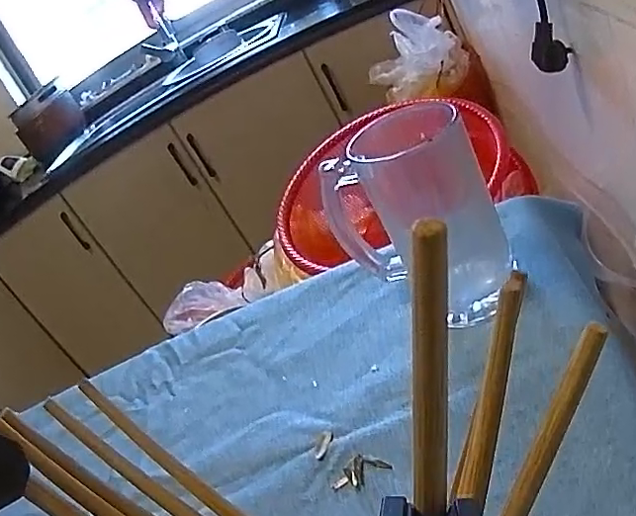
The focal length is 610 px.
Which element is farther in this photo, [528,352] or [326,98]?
[326,98]

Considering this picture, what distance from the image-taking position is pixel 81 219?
1.590 m

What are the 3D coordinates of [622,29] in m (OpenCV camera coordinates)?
(0.224, -0.187, 0.405)

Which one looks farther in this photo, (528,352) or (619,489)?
(528,352)

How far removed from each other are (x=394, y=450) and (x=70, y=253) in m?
1.481

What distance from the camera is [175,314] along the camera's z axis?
101.7 centimetres

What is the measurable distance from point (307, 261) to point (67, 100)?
55.78 inches

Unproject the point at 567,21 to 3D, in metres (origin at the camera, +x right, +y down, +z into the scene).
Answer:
(0.232, -0.242, 0.530)

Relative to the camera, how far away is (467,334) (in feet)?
1.421

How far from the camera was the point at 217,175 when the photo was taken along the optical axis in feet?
5.048

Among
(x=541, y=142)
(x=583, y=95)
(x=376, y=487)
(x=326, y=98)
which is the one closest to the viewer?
(x=376, y=487)

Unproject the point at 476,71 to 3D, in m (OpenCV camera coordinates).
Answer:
(0.313, -0.395, 1.191)

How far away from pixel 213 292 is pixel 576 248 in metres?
0.675

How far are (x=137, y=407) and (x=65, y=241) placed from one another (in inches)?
47.24

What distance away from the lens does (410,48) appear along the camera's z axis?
3.742 feet

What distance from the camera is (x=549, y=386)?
36.0 centimetres

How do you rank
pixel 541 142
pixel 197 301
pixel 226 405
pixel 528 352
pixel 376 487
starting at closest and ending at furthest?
pixel 376 487 < pixel 528 352 < pixel 226 405 < pixel 541 142 < pixel 197 301

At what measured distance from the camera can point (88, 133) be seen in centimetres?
175.8

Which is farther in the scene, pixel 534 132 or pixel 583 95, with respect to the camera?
pixel 534 132

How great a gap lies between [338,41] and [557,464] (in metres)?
1.232

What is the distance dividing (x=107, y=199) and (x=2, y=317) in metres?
0.487

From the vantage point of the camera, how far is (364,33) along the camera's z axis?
1.355 metres

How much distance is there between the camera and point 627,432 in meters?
0.304
